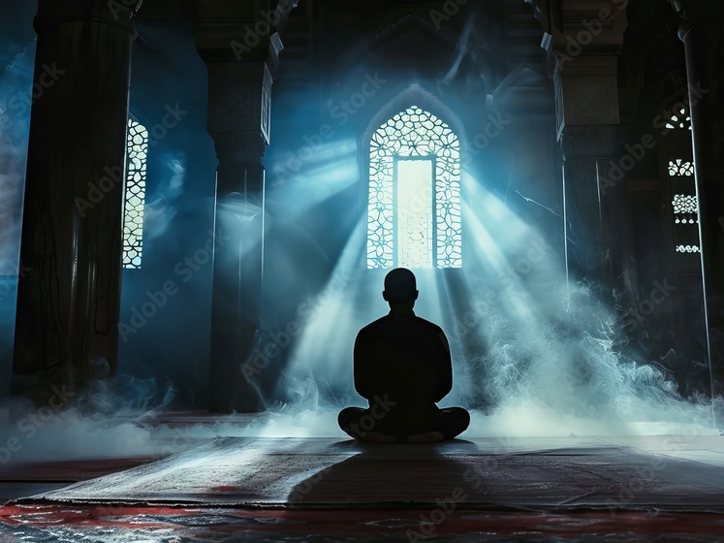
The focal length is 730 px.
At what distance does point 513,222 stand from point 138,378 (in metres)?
6.29

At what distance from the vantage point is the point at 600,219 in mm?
7787

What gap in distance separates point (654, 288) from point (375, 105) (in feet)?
17.7

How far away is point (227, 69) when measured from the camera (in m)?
8.48

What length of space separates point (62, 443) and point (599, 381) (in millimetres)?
4928

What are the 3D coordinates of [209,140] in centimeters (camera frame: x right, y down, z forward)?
(-240, -207, 1162)

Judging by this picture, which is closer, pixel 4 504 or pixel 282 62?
pixel 4 504

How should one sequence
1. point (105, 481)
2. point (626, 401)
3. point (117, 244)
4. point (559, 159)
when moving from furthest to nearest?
1. point (559, 159)
2. point (626, 401)
3. point (117, 244)
4. point (105, 481)

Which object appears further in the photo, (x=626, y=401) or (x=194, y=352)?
(x=194, y=352)

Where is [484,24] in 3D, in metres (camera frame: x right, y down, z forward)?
(1.99, -4.02, 11.83)

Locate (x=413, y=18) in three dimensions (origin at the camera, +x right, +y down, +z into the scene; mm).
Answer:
(854, -4192, 12103)

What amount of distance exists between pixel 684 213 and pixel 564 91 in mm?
4806

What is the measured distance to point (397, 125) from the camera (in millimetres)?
12237

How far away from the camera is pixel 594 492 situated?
7.55ft

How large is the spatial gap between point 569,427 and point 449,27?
309 inches

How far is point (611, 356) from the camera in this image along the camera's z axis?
24.0 ft

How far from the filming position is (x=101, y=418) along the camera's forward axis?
4.83m

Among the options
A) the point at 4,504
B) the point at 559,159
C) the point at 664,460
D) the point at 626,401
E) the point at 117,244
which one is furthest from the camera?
the point at 559,159

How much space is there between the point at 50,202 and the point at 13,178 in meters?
7.18

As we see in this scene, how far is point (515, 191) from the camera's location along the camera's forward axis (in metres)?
11.2

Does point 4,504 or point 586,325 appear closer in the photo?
point 4,504

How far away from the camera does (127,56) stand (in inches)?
215

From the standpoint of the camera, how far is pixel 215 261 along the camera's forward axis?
28.5ft
